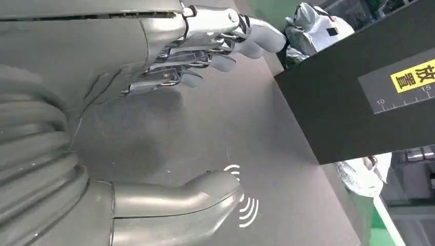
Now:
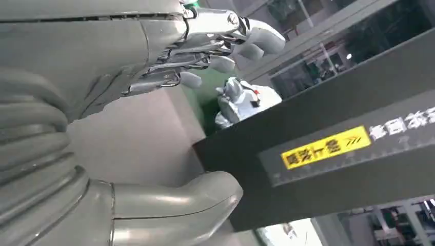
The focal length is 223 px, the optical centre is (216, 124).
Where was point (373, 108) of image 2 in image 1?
out of view
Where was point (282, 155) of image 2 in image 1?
[392, 76]
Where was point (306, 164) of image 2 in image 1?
[426, 84]
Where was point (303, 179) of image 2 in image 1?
[419, 102]
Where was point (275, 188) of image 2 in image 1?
[378, 115]
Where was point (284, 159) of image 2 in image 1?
[395, 81]
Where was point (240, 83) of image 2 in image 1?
[314, 8]
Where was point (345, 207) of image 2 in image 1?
out of view
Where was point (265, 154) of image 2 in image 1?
[368, 77]
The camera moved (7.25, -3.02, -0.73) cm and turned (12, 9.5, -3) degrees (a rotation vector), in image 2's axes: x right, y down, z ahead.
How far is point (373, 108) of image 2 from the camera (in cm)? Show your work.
Match in image 1: out of view, so can't triangulate
Depth by eye ≈ 24.3 cm
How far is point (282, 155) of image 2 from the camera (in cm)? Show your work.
Match in image 1: (392, 76)
Lens distortion: small
Without the rotation = (392, 76) rotated by (-12, -9.5, 3) degrees = (337, 133)
Parallax in x = 337 − 282 = 55 px
Pixels from centre = 337 − 216 = 121 px
Depth = (focal length × move right − pixels from centre × move ahead) / parallax = (223 × 7.25 − 121 × (-0.73)) / 55 = (1616.75 − (-88.33)) / 55 = 1705.08 / 55 = 31.0 cm
